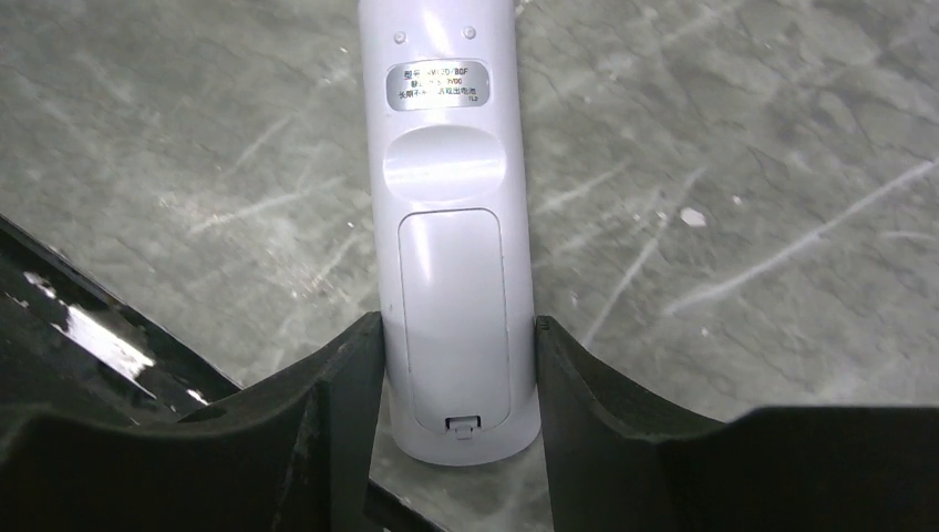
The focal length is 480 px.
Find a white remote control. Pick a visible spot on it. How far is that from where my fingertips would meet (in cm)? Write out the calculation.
Where the fingertips would meet: pixel (459, 324), depth ≈ 14.9 cm
White remote control: pixel (439, 43), depth ≈ 13.0 cm
Forward = object depth - fingertip depth = 13.0 - 14.9 = -1.9 cm
Right of the fingertips ≈ -0.5 cm
Down from the fingertips ≈ -7.8 cm
Total distance = √(forward² + right² + down²) = √((-1.9)² + (-0.5)² + (-7.8)²) = 8.0 cm
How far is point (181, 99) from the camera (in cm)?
14.7
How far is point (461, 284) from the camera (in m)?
0.132
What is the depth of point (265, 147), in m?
0.149
